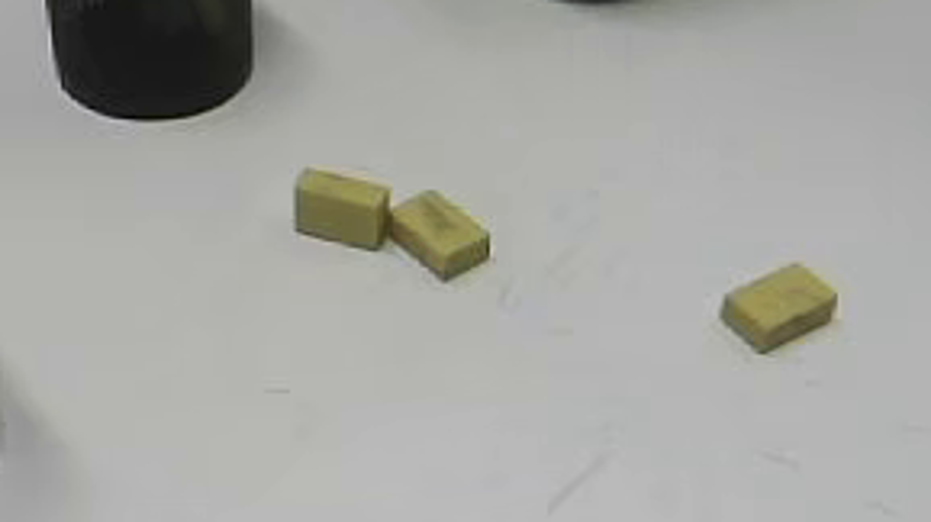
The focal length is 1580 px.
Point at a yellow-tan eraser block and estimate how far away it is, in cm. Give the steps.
Pixel: (787, 304)
Edges: (736, 327), (827, 286)
Apparent size = √((827 − 736)² + (327 − 286)²) = 100 px
Actual size ≈ 3.4 cm
Depth = focal length × actual size ÷ apparent size = 1580 × 3.4 ÷ 100 = 53.7 cm
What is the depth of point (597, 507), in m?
0.469
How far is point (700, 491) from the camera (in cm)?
47.4
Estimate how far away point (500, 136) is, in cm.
59.6
